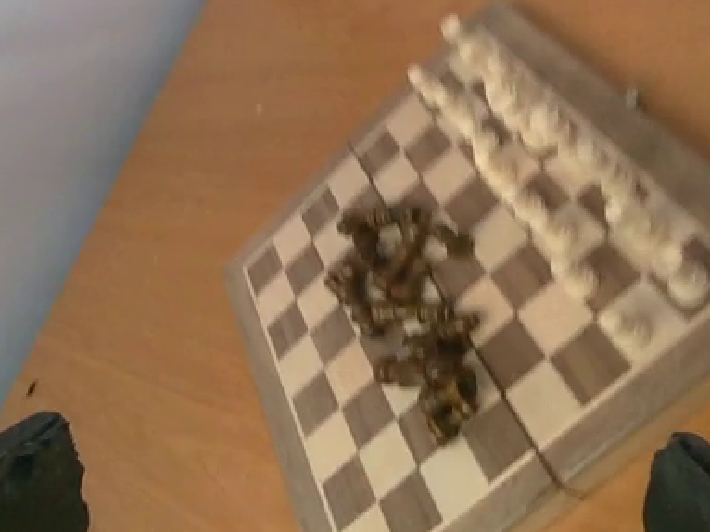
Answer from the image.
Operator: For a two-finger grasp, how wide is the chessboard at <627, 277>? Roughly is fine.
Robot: 29cm.
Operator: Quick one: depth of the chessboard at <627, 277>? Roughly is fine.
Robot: 34cm.
